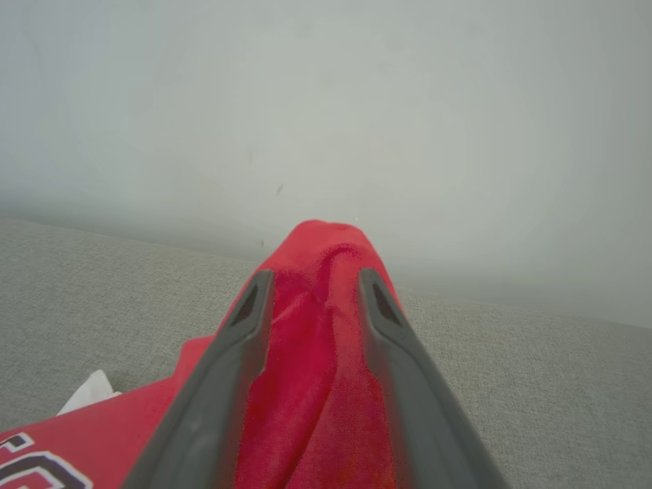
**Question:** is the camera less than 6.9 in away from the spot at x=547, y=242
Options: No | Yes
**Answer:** No

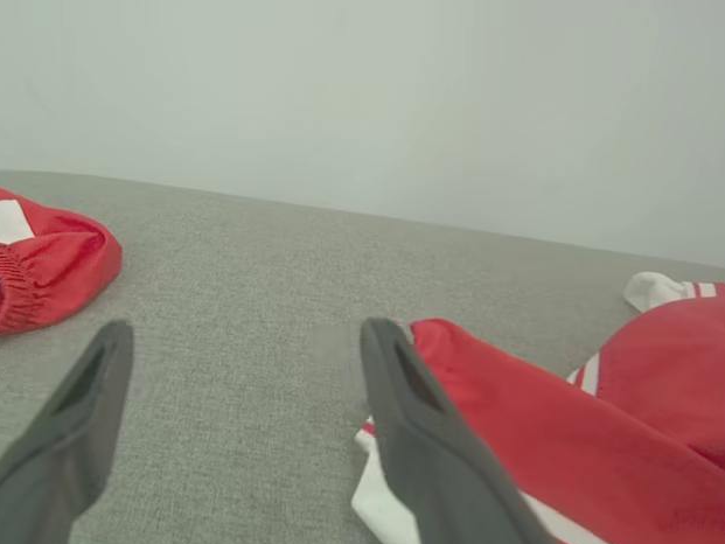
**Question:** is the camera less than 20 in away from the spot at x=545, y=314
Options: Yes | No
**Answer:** Yes

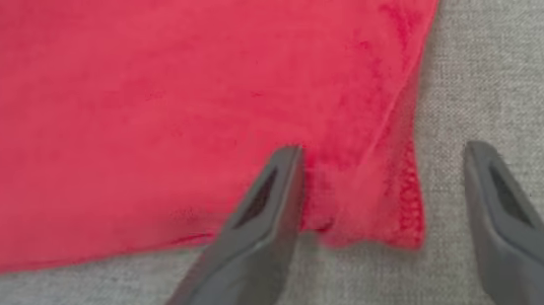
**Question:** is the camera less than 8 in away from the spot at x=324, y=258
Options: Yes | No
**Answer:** Yes

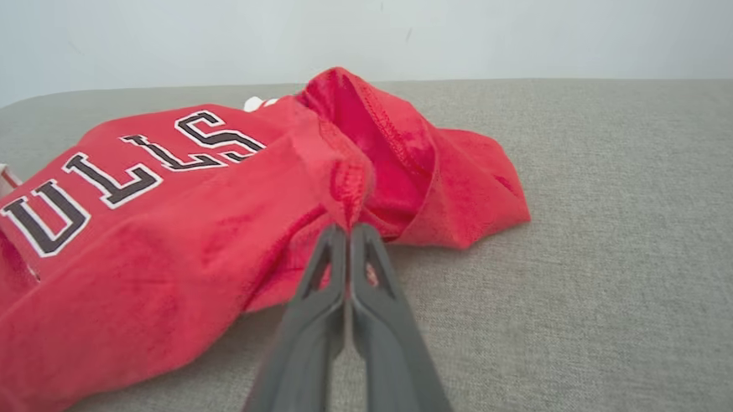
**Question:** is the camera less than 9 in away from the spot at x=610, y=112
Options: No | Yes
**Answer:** No

